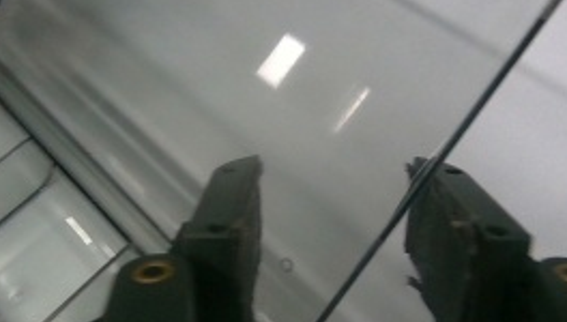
depth of the surface at (224, 5)
No need to be exact.

Approximately 0.22 m

How far from the camera would you say the surface at (67, 61) is? No need to be exact.

Approximately 0.22 m

please estimate depth for the surface at (454, 28)
No need to be exact.

Approximately 0.20 m

Distance of the surface at (323, 151) from camera < 0.083 m? Reply YES or NO.

NO

Give the 3D distance separating the surface at (67, 61) and the surface at (359, 181). No need to be exact.

Approximately 0.14 m

Give me the direct distance from the surface at (398, 134) to the surface at (224, 5). No need to be exact.

Approximately 0.10 m

the depth at the surface at (563, 91)? No need to be exact.

Approximately 0.18 m

